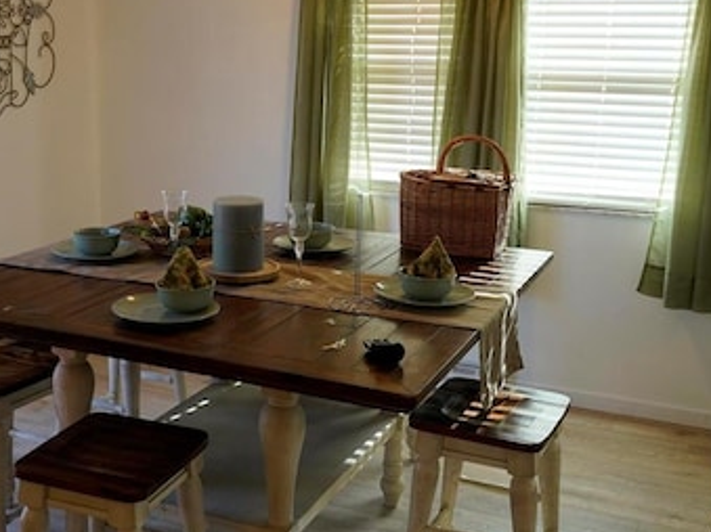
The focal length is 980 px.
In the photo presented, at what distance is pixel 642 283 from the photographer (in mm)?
4101

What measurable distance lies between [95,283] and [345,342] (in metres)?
0.80

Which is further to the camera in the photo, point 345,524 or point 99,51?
point 99,51

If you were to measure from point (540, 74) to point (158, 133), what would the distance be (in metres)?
1.87

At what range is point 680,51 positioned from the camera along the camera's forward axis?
154 inches

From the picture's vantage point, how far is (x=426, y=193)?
3074mm

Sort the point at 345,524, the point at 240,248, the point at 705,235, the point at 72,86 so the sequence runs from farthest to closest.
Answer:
the point at 72,86, the point at 705,235, the point at 345,524, the point at 240,248

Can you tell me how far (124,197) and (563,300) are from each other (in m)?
2.22

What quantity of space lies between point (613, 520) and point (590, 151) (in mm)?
1516

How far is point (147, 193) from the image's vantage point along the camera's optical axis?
192 inches

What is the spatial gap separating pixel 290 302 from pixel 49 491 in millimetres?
765

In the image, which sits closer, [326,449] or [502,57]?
[326,449]

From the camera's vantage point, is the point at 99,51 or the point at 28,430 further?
the point at 99,51

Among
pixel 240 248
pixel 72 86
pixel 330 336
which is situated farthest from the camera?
pixel 72 86

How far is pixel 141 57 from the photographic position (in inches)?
186

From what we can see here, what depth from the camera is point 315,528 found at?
318cm

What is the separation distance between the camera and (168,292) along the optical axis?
2.32 m

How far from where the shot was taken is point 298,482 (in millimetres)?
2777

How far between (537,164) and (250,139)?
133cm

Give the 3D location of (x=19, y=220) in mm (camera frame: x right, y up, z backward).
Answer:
(-1568, 209, -4417)

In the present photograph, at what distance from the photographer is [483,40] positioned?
13.2 feet

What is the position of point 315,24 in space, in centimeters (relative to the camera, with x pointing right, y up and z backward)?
(-17, 106, -424)

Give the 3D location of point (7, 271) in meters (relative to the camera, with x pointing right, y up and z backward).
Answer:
(-1.01, -0.02, -2.74)
